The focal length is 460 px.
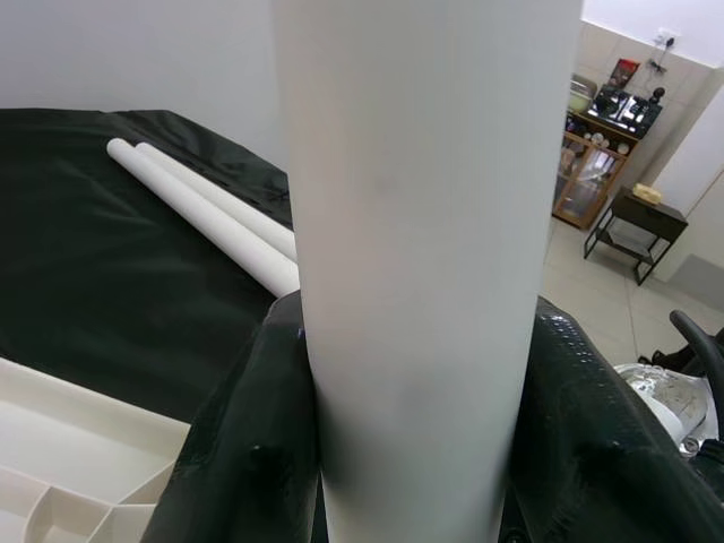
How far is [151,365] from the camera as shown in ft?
1.157

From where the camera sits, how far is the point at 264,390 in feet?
0.198

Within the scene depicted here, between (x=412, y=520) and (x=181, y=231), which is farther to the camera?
(x=181, y=231)

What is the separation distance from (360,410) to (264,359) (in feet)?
0.050

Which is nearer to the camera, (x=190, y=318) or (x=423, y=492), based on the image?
(x=423, y=492)

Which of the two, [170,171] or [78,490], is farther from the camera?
[170,171]

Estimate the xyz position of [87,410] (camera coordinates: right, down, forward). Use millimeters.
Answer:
(-166, 83, 274)

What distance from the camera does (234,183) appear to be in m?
0.644

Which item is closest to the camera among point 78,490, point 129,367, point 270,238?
point 78,490

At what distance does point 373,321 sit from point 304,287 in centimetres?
1.2

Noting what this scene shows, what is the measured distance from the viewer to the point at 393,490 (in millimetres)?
67

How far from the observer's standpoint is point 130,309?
39.9cm

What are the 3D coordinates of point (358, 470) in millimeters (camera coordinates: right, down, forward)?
(-1, 29, 67)

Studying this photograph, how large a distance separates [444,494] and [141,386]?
0.321 meters

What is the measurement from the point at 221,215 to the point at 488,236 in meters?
0.470

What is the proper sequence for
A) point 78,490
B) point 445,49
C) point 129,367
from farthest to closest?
point 129,367
point 78,490
point 445,49

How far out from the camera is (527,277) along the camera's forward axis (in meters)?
0.058

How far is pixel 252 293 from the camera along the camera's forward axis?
45.4 centimetres

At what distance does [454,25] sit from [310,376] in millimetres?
48

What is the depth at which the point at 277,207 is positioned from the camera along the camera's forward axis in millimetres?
636

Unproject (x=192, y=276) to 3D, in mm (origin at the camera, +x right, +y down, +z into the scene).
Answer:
(-170, 5, 454)

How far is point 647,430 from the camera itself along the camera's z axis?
56 millimetres
